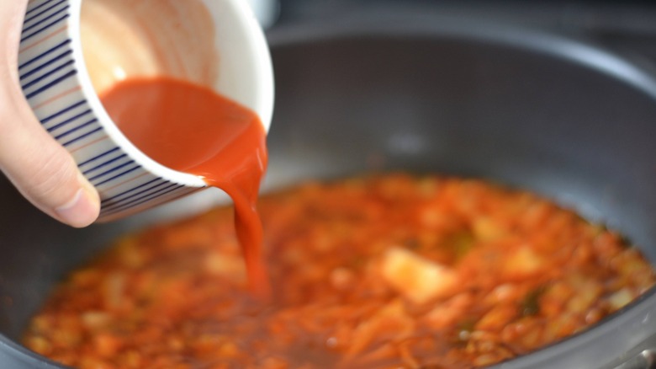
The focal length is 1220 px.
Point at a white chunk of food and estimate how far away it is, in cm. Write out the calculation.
Pixel: (416, 275)
Opposite edges: (382, 262), (452, 290)
Apparent size = sqrt((452 - 382)^2 + (290 - 262)^2) = 75 px
True size: about 3.0 cm
Distance from the camera = focal length * true size / apparent size = 1220 * 3.0 / 75 = 48.8 cm
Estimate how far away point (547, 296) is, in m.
0.462
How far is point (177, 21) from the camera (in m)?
0.422
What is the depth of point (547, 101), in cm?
52.4
